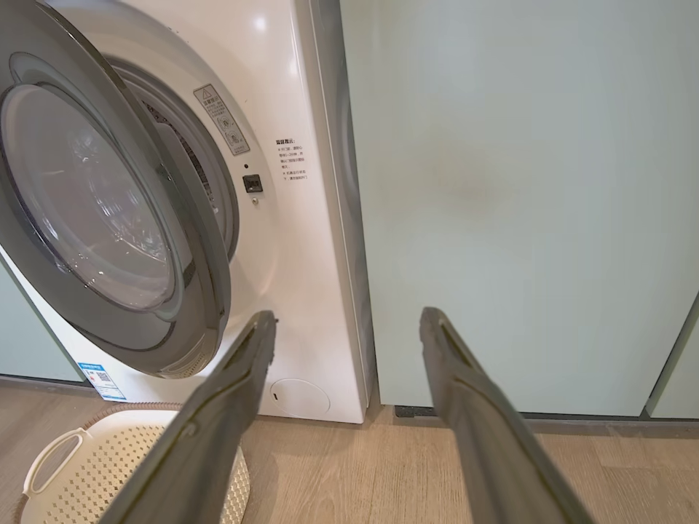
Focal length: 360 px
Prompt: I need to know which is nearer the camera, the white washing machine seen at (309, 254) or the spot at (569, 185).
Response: The spot at (569, 185)

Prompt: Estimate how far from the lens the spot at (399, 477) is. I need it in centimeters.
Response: 59 centimeters

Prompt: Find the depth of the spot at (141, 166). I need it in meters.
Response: 0.30 meters

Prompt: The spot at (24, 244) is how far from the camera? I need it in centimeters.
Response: 54 centimeters

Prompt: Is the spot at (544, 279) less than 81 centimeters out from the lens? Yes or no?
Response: Yes

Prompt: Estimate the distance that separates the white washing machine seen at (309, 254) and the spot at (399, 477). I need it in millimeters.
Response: 411 millimeters

